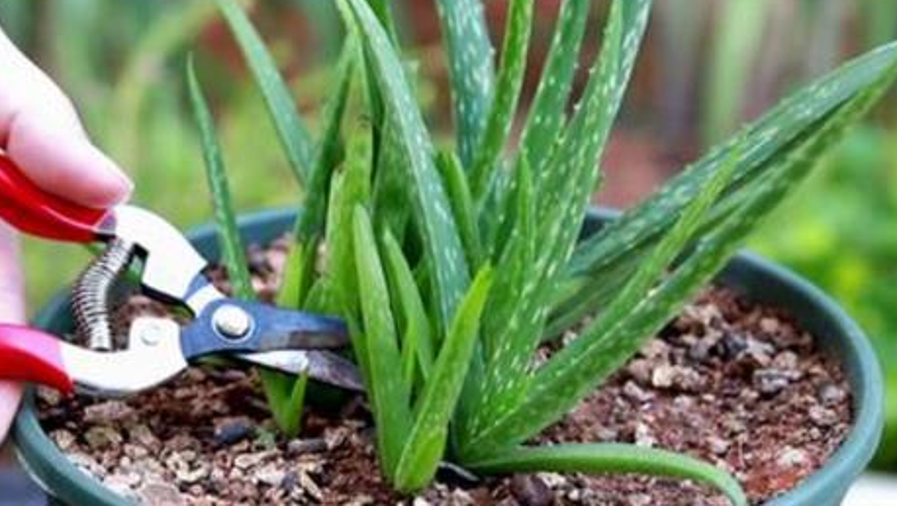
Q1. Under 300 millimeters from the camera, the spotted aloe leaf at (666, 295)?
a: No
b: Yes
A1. a

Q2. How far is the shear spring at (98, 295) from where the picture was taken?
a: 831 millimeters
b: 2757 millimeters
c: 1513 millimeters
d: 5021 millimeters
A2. a

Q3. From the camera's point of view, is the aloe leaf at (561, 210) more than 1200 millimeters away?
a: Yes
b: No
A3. b

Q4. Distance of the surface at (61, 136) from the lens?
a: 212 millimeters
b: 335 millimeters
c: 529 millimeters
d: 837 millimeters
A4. d

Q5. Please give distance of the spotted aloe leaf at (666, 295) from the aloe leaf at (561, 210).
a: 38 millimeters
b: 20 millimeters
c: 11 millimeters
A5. a

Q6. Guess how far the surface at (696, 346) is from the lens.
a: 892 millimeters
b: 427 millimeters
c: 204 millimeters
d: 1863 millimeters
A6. a

